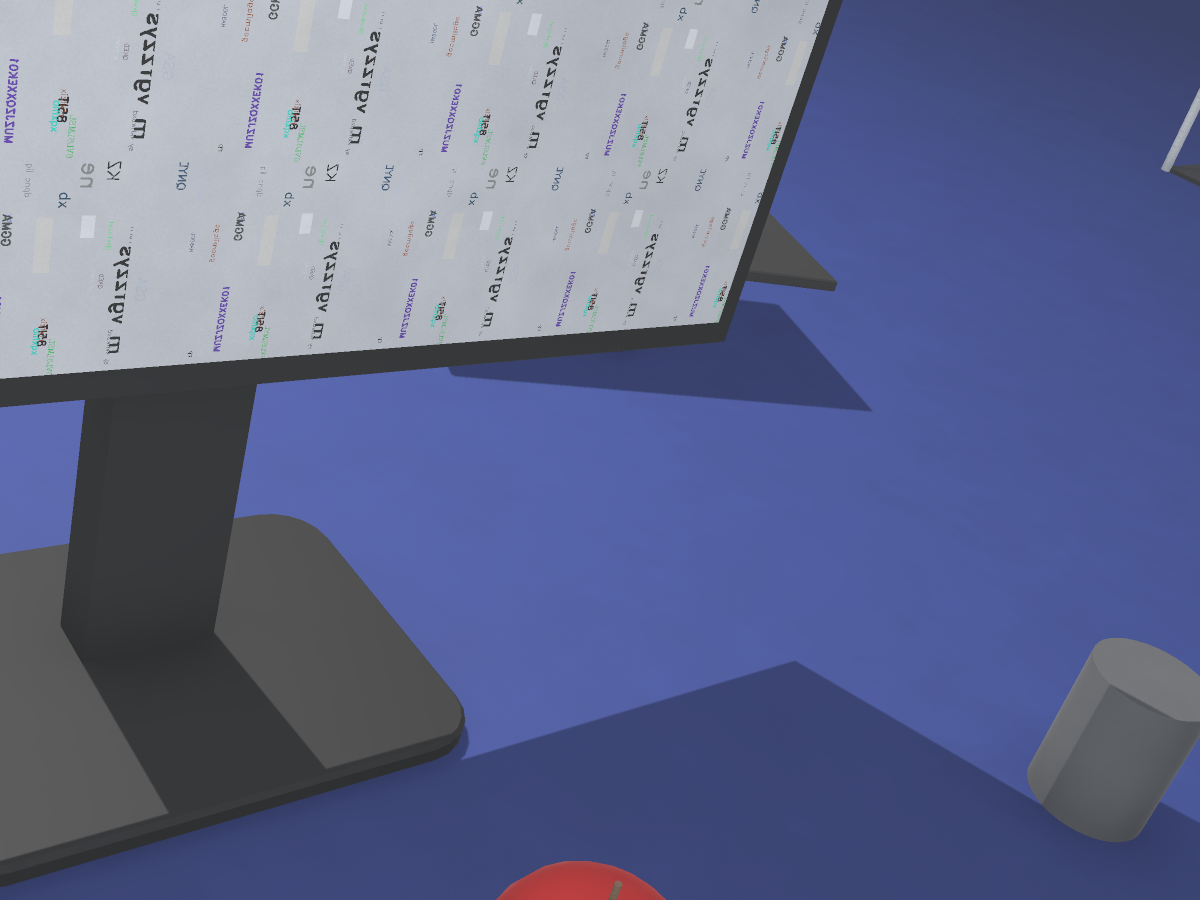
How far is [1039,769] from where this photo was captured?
0.677 metres

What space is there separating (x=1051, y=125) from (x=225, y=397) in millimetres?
1716

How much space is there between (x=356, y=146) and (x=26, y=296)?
121 millimetres

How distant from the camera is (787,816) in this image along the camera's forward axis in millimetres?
618

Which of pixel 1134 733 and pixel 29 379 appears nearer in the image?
pixel 29 379

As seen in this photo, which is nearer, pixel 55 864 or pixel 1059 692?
pixel 55 864

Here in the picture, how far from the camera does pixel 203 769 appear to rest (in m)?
0.537

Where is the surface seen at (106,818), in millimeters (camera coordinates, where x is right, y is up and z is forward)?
(-173, -130, 505)

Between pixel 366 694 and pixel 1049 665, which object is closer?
pixel 366 694

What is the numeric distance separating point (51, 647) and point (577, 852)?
0.735 feet

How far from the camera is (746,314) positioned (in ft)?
3.606

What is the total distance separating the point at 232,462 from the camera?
55.8 centimetres

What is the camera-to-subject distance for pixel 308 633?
2.037 ft

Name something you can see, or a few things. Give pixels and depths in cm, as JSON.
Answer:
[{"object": "cylinder", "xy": [1117, 740], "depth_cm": 63.9}]

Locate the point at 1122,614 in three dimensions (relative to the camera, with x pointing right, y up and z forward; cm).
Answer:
(31.0, -9.7, 85.2)

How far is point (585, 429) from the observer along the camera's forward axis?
0.870 meters

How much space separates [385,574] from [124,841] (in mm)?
212

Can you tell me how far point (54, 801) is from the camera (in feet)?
1.659
